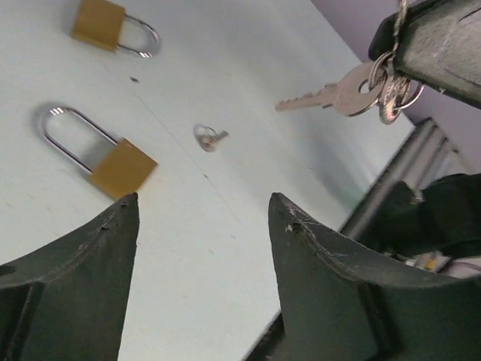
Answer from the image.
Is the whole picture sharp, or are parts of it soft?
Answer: The picture looks somewhat soft and blurry, especially toward the background.
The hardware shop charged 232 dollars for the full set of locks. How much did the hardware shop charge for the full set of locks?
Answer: 232 dollars
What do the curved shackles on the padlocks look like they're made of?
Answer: Shiny metal, probably steel
Along the approach vector, what's the offset from the TCP to the spot seen at (209, 137)? Roughly is fine.
Answer: 21 centimetres
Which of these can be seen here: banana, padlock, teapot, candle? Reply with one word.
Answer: Padlock
